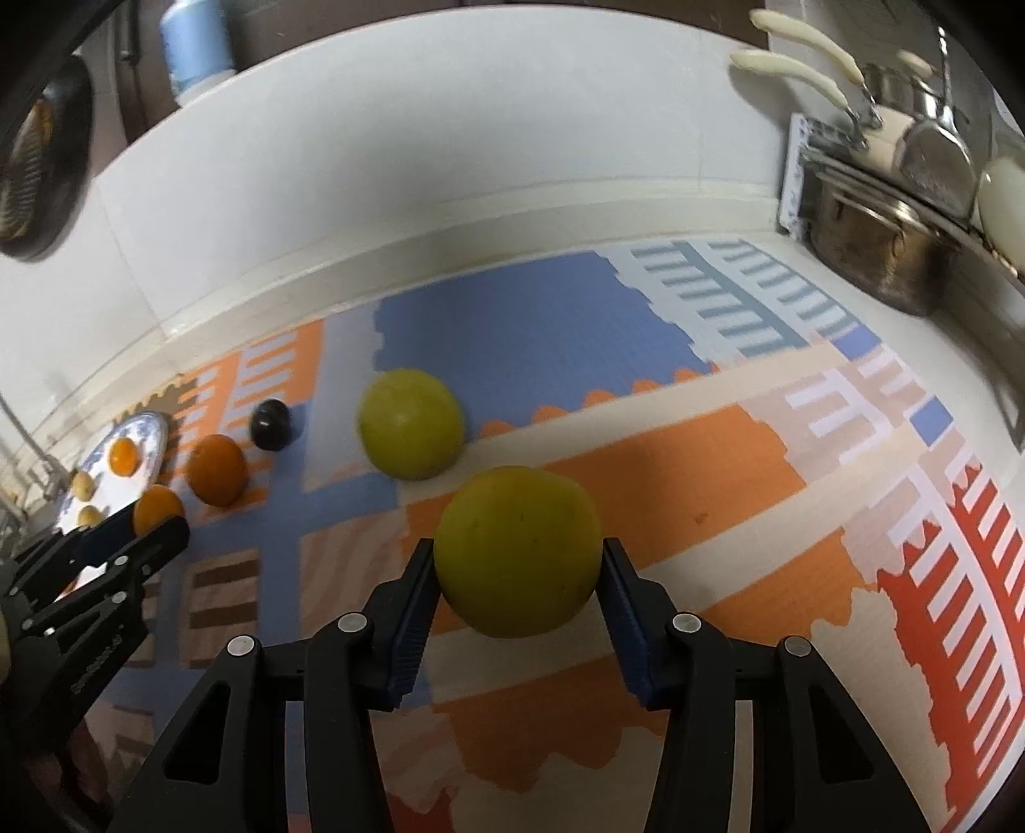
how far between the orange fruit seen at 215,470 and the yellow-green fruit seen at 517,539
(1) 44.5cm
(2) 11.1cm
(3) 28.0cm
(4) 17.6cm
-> (4) 17.6cm
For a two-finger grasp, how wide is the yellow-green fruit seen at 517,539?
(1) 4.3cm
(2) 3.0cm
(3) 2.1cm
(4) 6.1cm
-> (1) 4.3cm
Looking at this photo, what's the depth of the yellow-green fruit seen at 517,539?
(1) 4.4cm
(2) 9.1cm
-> (2) 9.1cm
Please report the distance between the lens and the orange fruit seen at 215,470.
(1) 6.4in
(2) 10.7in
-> (1) 6.4in
